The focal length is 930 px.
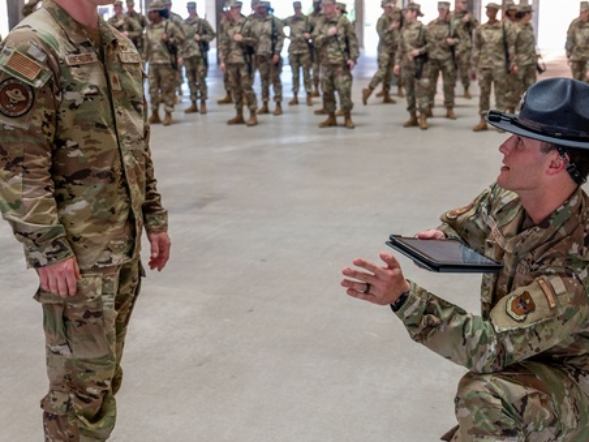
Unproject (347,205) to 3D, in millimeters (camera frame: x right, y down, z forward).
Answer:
(424, -123, 7375)

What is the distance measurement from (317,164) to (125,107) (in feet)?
22.8

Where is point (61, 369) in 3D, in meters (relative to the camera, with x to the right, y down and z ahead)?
(-0.63, 0.41, 2.54)

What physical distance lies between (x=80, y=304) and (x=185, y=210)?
16.0 ft

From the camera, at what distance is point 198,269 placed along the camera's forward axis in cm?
558

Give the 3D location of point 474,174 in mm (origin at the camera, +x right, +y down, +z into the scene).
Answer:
(1739, -450, 8855)

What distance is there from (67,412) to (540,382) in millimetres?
1275

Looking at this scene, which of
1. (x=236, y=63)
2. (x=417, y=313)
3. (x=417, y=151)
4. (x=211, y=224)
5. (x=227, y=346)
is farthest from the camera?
(x=236, y=63)

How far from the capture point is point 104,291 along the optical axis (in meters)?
2.51

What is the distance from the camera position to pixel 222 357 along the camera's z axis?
410cm

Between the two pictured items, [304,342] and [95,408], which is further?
[304,342]

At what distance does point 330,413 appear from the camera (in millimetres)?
3505

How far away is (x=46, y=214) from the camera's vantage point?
2367 mm

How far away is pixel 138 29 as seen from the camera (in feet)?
46.6

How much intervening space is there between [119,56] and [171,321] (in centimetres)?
221

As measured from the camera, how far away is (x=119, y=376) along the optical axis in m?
2.81

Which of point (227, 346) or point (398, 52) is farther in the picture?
point (398, 52)

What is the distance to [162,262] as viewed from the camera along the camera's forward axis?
9.38 feet

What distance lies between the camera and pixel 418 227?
21.6 feet

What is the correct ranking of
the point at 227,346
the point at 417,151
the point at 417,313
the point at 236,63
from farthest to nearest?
the point at 236,63
the point at 417,151
the point at 227,346
the point at 417,313

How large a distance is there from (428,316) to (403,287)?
0.33 ft

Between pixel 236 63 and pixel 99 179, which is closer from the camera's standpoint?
pixel 99 179

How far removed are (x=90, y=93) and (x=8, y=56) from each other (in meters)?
0.23
